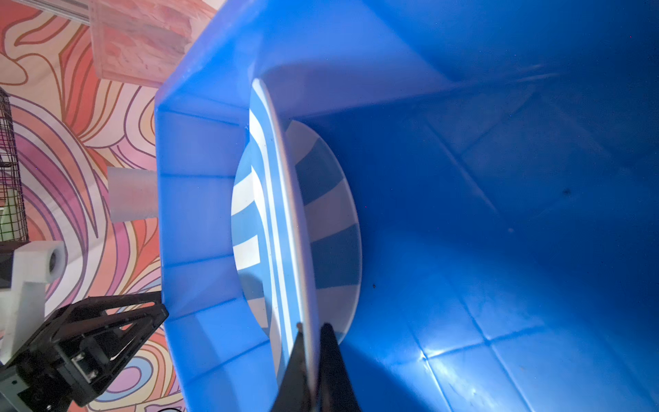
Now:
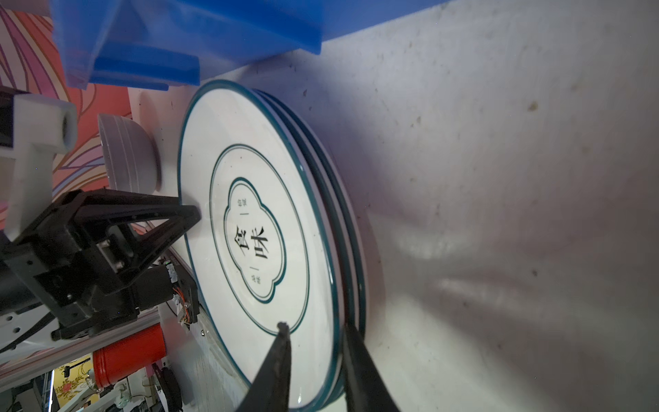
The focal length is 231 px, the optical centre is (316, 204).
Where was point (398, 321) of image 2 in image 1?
out of view
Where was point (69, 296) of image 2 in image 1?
moved
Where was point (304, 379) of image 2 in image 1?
out of view
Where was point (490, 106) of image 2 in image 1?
out of view
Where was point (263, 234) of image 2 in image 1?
out of view
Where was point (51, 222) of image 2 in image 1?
moved
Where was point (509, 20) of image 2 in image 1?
out of view
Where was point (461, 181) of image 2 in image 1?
out of view
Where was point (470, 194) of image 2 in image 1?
out of view
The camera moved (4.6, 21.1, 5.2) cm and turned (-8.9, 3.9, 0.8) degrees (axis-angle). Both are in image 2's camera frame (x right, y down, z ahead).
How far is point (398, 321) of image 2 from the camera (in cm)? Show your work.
Match in image 1: out of view, so can't triangulate
Depth ≈ 11.4 cm
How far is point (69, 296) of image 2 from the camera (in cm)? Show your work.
Match in image 1: it moved, so can't triangulate
Depth ≈ 16.2 cm
